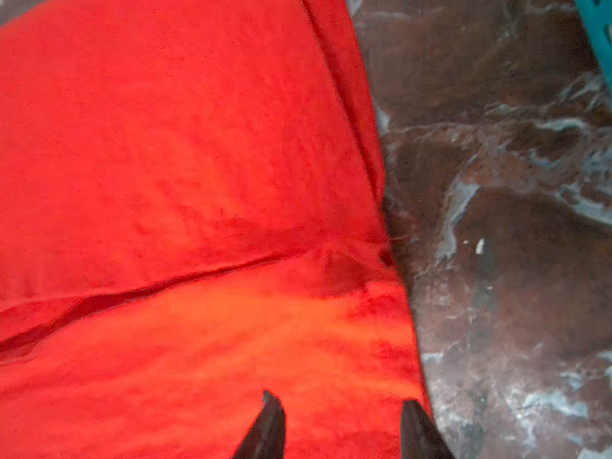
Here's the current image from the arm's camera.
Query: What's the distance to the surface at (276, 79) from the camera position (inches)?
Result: 5.1
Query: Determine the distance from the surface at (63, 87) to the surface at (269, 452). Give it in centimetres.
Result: 17.5
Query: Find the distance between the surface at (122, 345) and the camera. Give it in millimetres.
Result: 169
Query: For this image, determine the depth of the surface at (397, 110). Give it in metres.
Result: 0.119
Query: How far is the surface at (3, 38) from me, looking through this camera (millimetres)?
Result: 170
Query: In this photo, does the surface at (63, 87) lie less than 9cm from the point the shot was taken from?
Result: no
